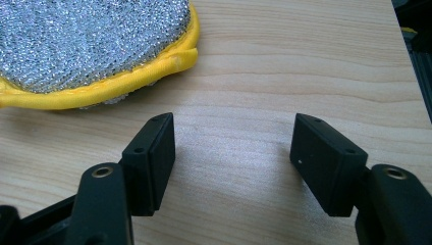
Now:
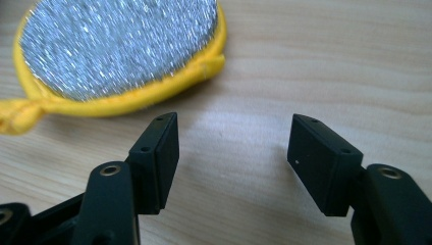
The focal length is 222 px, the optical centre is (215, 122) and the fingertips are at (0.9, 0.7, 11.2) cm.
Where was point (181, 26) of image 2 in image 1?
[153, 20]
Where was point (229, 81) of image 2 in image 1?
[203, 76]
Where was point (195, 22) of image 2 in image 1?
[166, 17]
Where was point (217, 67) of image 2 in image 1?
[190, 60]
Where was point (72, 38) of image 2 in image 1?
[36, 30]
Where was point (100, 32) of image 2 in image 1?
[66, 24]
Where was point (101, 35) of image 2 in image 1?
[67, 27]
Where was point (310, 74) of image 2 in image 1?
[282, 68]
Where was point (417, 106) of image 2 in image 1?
[383, 95]
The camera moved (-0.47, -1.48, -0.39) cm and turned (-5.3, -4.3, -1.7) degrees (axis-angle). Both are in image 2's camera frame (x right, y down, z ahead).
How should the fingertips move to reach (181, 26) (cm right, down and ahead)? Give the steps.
In image 1: (153, 20)
Lens distortion: small
Without the rotation = (153, 20) rotated by (5.3, 4.3, 1.7) degrees = (172, -6)
Disparity in y = -6 - 26 = -32 px
Pixels from centre = -6 - 122 = -128 px
Depth = (focal length * move down - pixels from centre * move ahead) / disparity = (222 * (-1.48) - (-128) * (-0.39)) / (-32) = (-328.56 - 49.92) / (-32) = -378.48 / (-32) = 11.8 cm
Right of the camera = (x - centre x) * depth / focal length = (181 - 215) * 11.8 / 222 = -1.8 cm
Down from the camera = (y - centre y) * depth / focal length = (26 - 122) * 11.8 / 222 = -5.1 cm
From the fingertips = (right, down, depth) - fingertips = (-1.8, -5.1, 11.8) - (0.9, 0.7, 11.2) = (-2.7, -5.8, 0.6) cm
Is that point where the fingertips would close? no
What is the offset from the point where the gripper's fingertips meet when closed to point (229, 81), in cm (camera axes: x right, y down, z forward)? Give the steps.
In image 1: (203, 76)
Lens distortion: small
Without the rotation = (203, 76) rotated by (5.3, 4.3, 1.7) degrees = (221, 54)
Disparity in y = 54 - 81 = -27 px
Pixels from centre = 54 - 122 = -68 px
Depth = (focal length * move down - pixels from centre * move ahead) / disparity = (222 * (-1.48) - (-68) * (-0.39)) / (-27) = (-328.56 - 26.52) / (-27) = -355.08 / (-27) = 13.2 cm
Right of the camera = (x - centre x) * depth / focal length = (229 - 215) * 13.2 / 222 = 0.8 cm
Down from the camera = (y - centre y) * depth / focal length = (81 - 122) * 13.2 / 222 = -2.4 cm
From the fingertips = (right, down, depth) - fingertips = (0.8, -2.4, 13.2) - (0.9, 0.7, 11.2) = (-0.1, -3.1, 2.0) cm
Is that point where the fingertips would close? no
